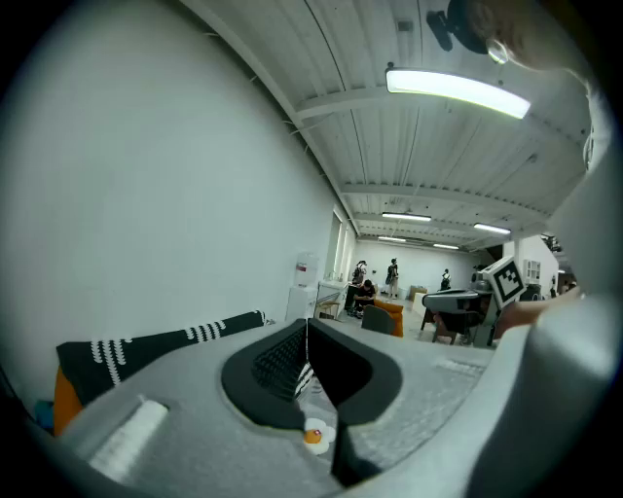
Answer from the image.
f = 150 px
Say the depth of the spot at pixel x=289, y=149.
Roughly 157.6 cm
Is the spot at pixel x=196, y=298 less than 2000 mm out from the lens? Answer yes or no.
Yes
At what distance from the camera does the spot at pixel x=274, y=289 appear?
Roughly 162.4 cm
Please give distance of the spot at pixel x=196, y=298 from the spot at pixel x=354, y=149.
Roughly 260.4 cm
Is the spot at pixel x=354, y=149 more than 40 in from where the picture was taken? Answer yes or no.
Yes
